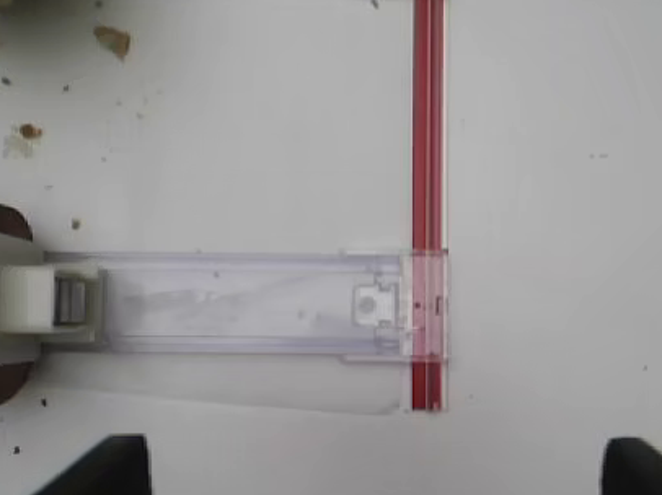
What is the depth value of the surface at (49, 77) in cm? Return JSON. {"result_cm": 28.8}
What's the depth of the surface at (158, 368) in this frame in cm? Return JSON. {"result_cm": 27.4}
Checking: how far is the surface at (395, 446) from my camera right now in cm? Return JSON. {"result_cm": 26.6}
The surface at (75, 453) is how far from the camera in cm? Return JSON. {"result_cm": 27.4}
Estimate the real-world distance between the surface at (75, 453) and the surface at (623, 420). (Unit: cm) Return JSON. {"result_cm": 18.5}
